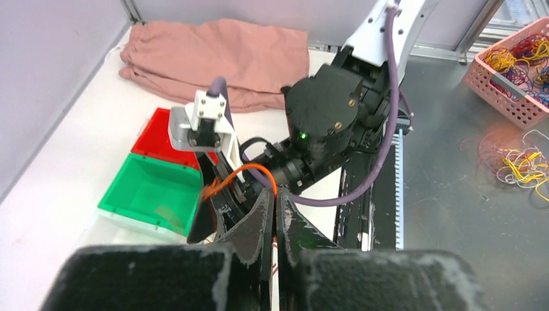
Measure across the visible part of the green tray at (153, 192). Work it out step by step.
True span ≈ 11.8 cm
Edges: (142, 221), (162, 161)
Span in pixels = √((162 − 142)² + (221 − 161)²) = 63 px
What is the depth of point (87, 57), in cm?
77.7
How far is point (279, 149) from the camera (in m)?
0.283
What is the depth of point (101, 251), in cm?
3.3
